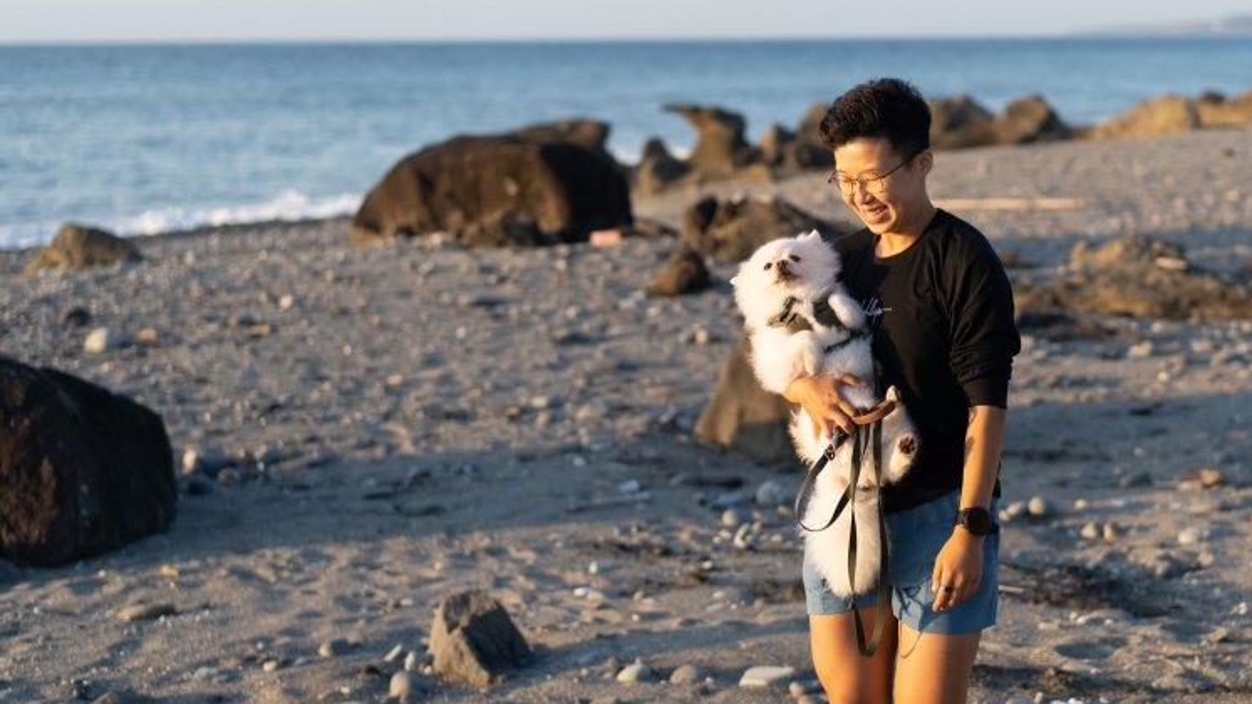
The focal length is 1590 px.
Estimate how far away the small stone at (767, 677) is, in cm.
552.0
